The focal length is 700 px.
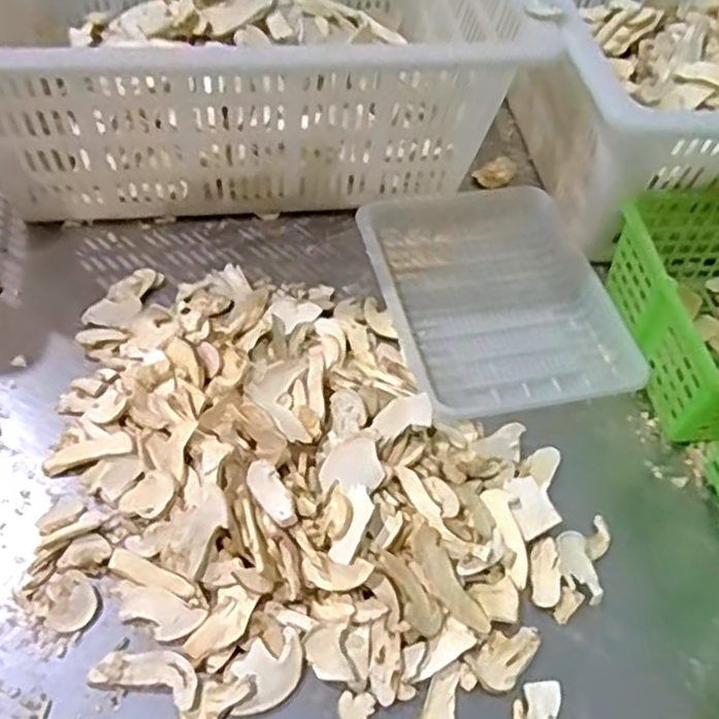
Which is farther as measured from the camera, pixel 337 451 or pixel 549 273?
pixel 549 273

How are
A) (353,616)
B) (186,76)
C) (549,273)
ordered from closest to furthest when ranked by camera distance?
1. (353,616)
2. (186,76)
3. (549,273)

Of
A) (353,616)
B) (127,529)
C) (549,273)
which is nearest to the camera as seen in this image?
(353,616)

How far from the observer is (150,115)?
61.9 cm

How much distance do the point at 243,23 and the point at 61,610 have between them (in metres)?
0.56

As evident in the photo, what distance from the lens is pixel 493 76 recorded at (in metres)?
0.64

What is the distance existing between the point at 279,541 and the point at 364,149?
1.272 feet

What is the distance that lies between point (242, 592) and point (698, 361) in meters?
0.38

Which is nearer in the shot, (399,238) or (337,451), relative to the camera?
(337,451)

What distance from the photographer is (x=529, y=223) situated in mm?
749

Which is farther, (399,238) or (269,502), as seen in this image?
(399,238)

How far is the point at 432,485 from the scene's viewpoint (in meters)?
0.52

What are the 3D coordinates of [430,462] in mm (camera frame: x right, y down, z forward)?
(55, 82, 537)

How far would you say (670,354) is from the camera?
58.3cm

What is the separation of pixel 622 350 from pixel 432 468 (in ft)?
0.76

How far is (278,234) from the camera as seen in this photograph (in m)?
0.73

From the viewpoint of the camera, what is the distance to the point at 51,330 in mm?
624

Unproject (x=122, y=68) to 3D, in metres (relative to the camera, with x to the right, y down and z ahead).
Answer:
(-0.185, -0.223, 0.576)

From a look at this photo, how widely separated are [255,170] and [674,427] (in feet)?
1.46

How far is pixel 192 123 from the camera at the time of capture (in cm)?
63.4

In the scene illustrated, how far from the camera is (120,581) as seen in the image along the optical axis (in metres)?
0.48

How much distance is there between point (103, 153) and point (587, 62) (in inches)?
16.56

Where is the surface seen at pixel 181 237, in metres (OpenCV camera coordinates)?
(-0.176, -0.116, 0.711)
